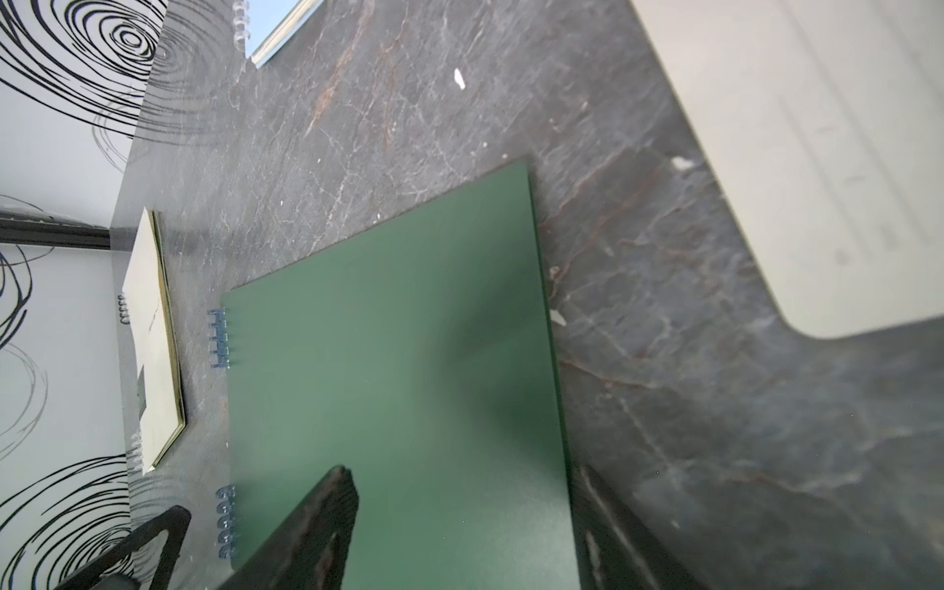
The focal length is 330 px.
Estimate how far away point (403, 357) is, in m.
0.138
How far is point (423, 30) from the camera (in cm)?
13.4
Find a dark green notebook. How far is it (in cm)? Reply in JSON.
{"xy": [391, 373], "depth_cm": 14.2}
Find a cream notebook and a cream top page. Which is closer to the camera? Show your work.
Cream notebook: pixel (145, 283), depth ≈ 41.8 cm
Cream top page: pixel (808, 84), depth ≈ 6.8 cm
Comparison: 6.8 < 41.8
Closer to the camera: cream top page
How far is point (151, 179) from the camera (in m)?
0.427
